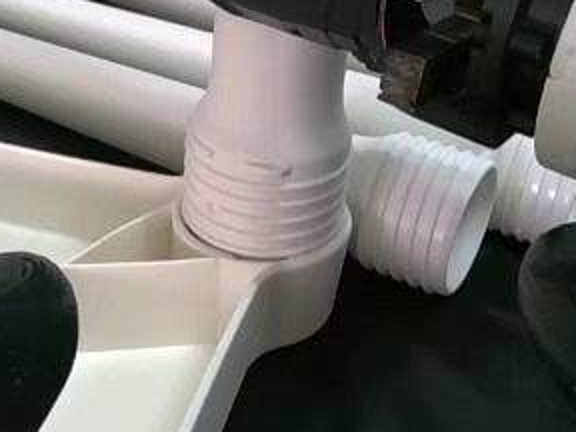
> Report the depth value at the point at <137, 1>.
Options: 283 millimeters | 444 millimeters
444 millimeters
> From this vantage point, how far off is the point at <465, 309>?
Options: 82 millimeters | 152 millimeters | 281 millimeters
281 millimeters
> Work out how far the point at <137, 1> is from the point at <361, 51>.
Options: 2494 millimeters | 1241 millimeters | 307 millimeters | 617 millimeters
307 millimeters
